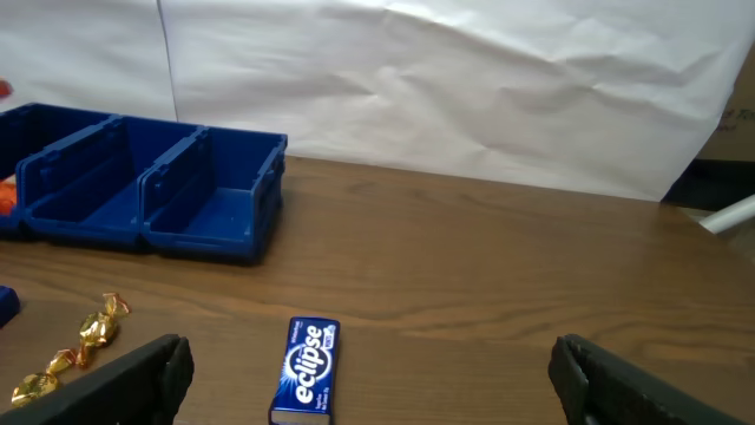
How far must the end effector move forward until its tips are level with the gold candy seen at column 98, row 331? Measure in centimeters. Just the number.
12.3
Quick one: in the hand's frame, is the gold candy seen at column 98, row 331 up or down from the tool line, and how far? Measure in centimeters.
12.5 down
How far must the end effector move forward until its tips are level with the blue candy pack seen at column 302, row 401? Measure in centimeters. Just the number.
7.8
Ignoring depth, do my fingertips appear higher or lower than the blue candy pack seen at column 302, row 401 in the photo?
Higher.
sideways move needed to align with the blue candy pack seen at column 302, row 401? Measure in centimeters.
4.6 left
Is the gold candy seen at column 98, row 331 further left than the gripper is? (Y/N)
Y.
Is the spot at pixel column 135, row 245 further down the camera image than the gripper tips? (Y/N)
N.
